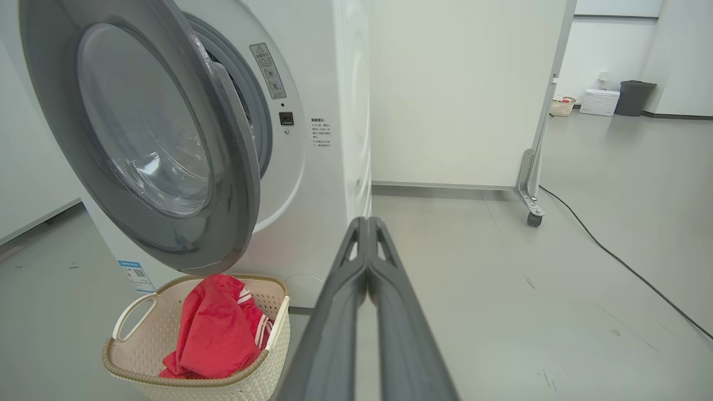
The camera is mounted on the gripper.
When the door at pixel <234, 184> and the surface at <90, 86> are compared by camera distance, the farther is the surface at <90, 86>.
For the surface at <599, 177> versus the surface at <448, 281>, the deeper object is the surface at <599, 177>.
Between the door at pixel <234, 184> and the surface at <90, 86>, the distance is 0.40 m.
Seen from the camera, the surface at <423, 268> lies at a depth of 0.82 m.
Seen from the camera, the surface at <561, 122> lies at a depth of 2.33 m.
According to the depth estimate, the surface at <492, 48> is 0.86 m from the camera.
